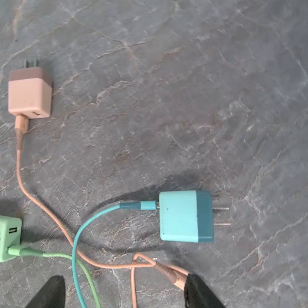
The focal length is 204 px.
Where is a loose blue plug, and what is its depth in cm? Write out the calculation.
Pixel: (183, 216)
Opposite edges: (159, 216), (213, 216)
Size in the image = 213 - 159 = 54 px
True size ≈ 4.5 cm
Distance from the camera = focal length * true size / size in the image = 204 * 4.5 / 54 = 17.0 cm
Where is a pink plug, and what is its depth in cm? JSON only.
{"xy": [28, 92], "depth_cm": 21.8}
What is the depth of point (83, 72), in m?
0.24
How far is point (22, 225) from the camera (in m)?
0.23
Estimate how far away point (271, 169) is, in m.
0.19
